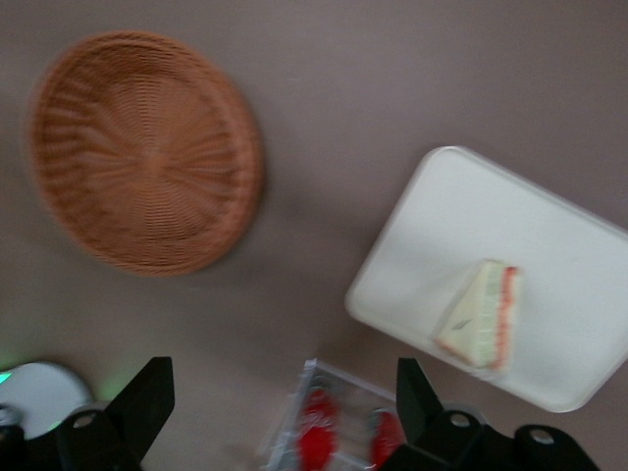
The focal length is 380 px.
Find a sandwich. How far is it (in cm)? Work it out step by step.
Position in the image: (481, 314)
Edge pixels: (449, 307), (515, 321)
Apparent span = sqrt((515 - 449)**2 + (321 - 307)**2) = 67 px
True span ~ 8.7 cm
Depth = focal length * true span / apparent span = 380 * 8.7 / 67 = 49.3 cm
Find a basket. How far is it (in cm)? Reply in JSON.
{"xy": [142, 151], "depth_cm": 49.9}
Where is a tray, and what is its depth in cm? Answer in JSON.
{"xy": [579, 266], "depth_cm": 49.4}
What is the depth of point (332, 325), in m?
0.561
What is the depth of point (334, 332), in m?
0.564
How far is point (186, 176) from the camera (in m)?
0.502
